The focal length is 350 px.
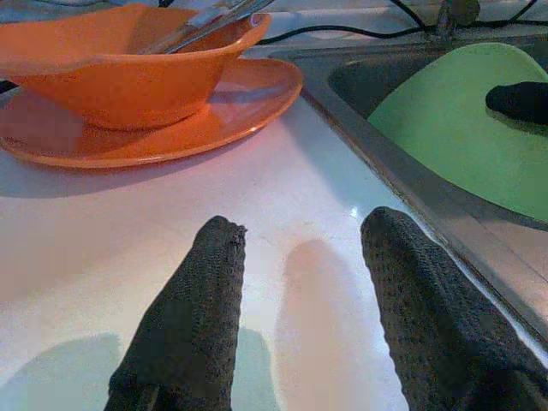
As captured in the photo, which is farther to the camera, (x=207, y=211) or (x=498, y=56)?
(x=498, y=56)

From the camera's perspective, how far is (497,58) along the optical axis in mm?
223

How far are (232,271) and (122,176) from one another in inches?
5.46

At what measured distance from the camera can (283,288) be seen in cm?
13.5

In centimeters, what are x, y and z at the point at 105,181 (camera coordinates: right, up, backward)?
(-9.4, 1.6, -19.1)

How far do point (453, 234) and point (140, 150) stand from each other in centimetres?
18.0

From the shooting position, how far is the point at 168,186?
18.8cm

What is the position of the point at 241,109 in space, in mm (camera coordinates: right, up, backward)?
(-26, 76, -264)

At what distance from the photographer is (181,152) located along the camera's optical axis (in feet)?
0.606

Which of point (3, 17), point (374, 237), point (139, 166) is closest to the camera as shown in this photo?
point (374, 237)

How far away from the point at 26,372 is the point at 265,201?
0.115 m

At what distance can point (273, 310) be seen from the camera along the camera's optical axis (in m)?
0.127

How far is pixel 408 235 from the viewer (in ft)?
0.269

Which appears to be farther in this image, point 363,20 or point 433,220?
point 363,20

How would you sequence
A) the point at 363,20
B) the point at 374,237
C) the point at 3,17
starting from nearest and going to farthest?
the point at 374,237, the point at 3,17, the point at 363,20

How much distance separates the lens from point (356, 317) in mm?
125

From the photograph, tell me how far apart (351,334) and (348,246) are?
44 mm

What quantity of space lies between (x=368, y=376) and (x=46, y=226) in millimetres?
154

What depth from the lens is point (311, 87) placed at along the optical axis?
30.9cm

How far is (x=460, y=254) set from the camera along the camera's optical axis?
0.147 metres

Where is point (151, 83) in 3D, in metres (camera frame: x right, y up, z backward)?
(-0.063, 0.065, -0.176)

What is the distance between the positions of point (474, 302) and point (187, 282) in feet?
0.177

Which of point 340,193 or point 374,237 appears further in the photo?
point 340,193
